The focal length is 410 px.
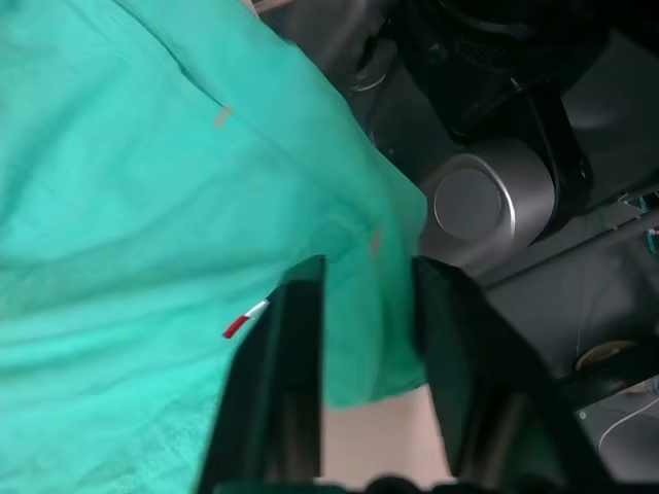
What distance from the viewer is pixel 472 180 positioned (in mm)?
288

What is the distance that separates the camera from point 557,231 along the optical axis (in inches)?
12.36

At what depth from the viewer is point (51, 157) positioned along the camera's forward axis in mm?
172

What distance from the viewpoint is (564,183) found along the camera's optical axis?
28.6cm

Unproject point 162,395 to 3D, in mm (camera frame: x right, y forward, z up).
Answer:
(-70, 171, -62)

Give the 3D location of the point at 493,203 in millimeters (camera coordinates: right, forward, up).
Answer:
(116, 283, 33)

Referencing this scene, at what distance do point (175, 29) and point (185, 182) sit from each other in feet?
0.217

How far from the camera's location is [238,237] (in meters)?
0.169

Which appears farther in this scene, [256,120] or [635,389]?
[635,389]

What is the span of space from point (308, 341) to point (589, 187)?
300 millimetres

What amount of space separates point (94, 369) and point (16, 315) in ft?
0.126

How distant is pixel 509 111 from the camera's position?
0.280 metres

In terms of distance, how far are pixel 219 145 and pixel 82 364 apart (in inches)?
4.23

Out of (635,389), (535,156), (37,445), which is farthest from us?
(635,389)

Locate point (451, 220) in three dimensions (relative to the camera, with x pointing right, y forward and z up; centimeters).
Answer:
(9.4, 30.7, 2.2)

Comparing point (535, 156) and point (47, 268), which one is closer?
point (47, 268)

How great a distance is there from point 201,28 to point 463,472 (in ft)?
0.604

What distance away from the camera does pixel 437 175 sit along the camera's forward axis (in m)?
0.308

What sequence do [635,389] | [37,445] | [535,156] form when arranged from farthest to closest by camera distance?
[635,389]
[535,156]
[37,445]

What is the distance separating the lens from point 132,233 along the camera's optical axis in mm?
172

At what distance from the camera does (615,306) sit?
2.800 ft

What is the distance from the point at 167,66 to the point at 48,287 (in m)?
0.107
